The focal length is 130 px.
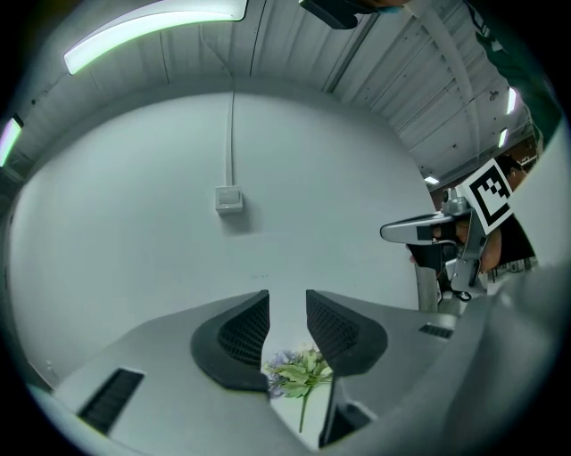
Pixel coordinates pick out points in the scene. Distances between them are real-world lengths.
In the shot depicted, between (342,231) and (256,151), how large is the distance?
505mm

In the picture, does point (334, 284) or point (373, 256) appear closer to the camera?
point (334, 284)

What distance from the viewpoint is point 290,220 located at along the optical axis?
49.2cm

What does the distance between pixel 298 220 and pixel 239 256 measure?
246 mm

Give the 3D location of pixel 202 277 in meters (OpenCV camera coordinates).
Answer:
(-0.256, 0.157, 0.362)

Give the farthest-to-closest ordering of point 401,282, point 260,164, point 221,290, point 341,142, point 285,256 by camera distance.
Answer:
point 341,142
point 401,282
point 260,164
point 285,256
point 221,290

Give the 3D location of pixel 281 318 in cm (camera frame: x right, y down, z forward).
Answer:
(-1.4, 30.2, 39.1)

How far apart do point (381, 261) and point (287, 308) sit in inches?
19.84

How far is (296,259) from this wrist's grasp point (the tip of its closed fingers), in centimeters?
35.7

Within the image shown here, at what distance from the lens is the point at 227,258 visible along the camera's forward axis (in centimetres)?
39.8

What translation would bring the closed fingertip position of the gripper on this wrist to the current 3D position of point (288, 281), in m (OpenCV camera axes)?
(0.002, 0.132, 0.322)

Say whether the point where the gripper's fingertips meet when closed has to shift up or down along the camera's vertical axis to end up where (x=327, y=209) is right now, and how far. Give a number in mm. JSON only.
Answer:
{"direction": "up", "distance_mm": 127}

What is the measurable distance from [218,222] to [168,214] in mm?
187

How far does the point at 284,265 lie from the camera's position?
44.3 cm

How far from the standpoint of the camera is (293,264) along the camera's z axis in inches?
17.81

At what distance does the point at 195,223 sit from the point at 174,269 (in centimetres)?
16.3

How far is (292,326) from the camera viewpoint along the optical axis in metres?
0.39

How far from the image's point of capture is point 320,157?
630 mm

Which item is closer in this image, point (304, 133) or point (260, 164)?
point (260, 164)

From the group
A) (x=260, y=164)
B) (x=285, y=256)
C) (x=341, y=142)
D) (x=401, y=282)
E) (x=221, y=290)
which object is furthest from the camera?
(x=341, y=142)

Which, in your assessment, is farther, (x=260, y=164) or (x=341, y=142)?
(x=341, y=142)

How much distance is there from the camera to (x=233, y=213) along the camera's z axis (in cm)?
43.2

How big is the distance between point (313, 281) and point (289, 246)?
156 millimetres

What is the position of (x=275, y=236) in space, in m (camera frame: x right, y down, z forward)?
(-0.036, 0.033, 0.461)

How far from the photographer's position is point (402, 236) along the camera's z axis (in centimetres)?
15.6

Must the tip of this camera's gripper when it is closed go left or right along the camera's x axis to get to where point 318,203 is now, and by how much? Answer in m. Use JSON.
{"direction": "right", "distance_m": 0.127}

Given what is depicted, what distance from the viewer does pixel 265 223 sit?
46.3 centimetres
